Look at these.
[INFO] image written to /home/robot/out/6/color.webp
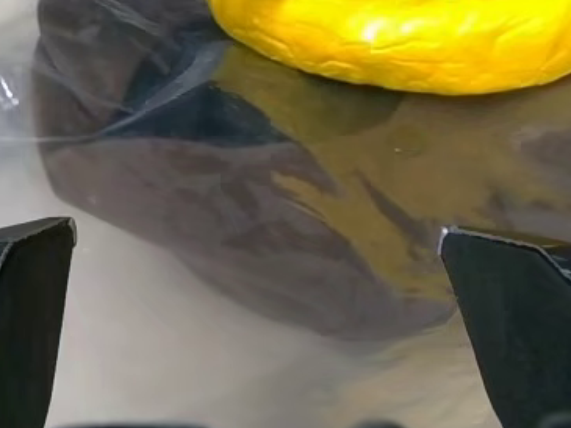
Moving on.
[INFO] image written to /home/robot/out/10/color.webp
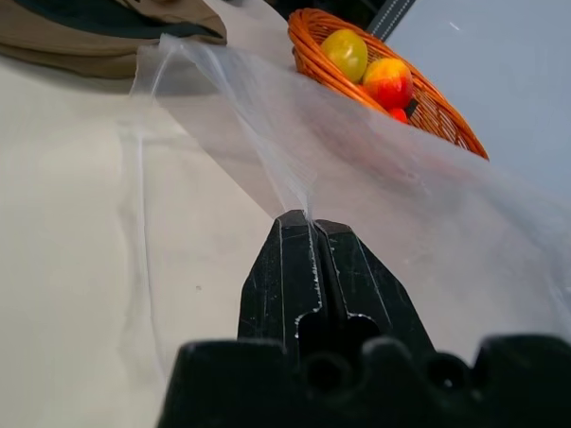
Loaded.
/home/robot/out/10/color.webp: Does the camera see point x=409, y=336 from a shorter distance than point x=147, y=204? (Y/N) Y
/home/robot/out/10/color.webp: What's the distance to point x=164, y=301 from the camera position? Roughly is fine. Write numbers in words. eighteen centimetres
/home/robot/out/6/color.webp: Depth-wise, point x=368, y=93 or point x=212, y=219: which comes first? point x=212, y=219
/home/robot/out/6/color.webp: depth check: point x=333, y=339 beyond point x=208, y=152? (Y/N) N
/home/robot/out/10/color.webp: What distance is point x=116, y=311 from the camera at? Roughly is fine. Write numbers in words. sixteen centimetres
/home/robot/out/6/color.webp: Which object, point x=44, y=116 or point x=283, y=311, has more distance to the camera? point x=44, y=116
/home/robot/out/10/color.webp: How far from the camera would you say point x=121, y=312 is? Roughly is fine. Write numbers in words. seventeen centimetres
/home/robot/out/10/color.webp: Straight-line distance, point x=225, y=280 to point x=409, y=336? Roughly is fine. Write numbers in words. fifteen centimetres
